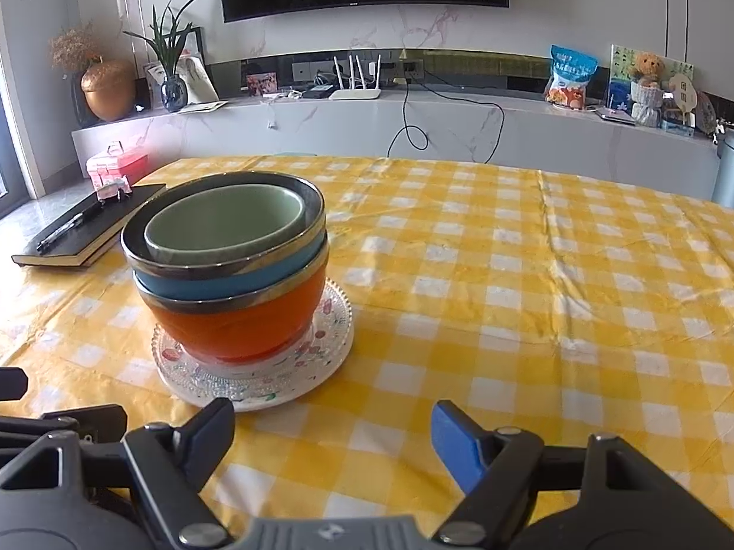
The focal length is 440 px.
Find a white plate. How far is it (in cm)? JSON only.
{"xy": [270, 382], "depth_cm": 27.0}
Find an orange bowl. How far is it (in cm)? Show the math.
Location: (244, 334)
Opposite edges: (162, 326), (320, 296)
Size in pixels = √((320 - 162)² + (326 - 296)²) = 161 px
True size ≈ 9.5 cm
Distance from the camera = focal length × true size / size in pixels = 440 × 9.5 / 161 = 26.0 cm
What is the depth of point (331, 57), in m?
1.66
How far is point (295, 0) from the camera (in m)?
1.47
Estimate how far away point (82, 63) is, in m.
1.79
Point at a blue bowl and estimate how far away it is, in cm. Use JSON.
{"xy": [247, 281], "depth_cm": 21.9}
